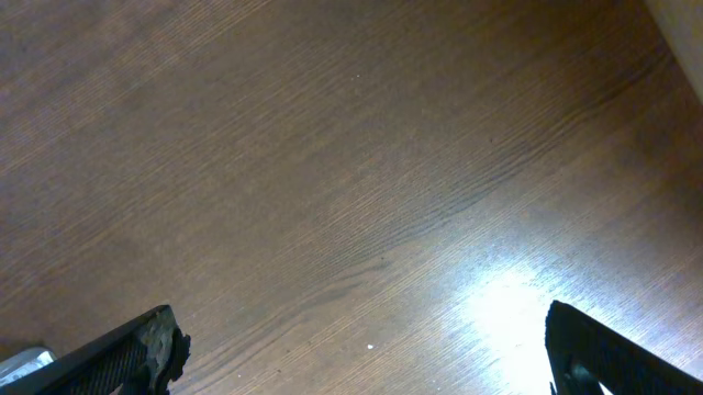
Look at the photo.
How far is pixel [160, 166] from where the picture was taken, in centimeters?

about 33.5 centimeters

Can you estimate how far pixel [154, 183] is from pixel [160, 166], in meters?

about 0.018 meters

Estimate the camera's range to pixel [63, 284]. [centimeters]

about 33.0 centimeters

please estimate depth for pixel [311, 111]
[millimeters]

about 345 millimeters

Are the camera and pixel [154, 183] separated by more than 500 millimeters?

no

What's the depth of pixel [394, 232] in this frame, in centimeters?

about 35.4 centimeters

